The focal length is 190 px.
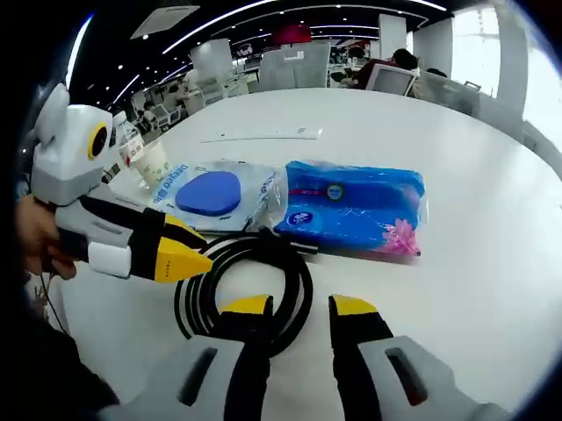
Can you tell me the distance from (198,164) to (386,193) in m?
0.295

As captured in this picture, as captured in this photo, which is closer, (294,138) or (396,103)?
(294,138)

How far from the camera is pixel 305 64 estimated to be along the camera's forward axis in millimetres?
751

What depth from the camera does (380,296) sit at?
0.442 ft

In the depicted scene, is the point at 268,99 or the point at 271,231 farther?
the point at 268,99

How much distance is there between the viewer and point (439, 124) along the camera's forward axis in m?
0.392

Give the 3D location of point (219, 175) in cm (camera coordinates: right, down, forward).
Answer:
(-11.6, -5.7, 25.5)

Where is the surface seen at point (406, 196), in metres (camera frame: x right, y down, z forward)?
(0.099, -0.016, 0.148)

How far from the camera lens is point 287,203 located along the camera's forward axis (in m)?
0.197

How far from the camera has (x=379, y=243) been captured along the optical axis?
0.151 metres

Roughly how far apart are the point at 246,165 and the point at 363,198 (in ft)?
0.596

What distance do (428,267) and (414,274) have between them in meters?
0.018

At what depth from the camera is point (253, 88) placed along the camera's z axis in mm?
3082

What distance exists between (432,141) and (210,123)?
2.170ft

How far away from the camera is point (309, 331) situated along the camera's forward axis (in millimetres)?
123

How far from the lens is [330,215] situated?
17.8 centimetres

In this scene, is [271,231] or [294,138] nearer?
[271,231]

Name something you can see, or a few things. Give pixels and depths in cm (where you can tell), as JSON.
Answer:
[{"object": "paper cup", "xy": [151, 164], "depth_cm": 23.5}, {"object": "white power strip", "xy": [259, 134], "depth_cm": 37.8}, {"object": "coiled black cable", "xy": [250, 284]}, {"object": "white desk", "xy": [474, 228]}, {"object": "bottle", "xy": [130, 145]}, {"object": "blue tissue pack", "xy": [356, 215], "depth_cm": 17.2}]
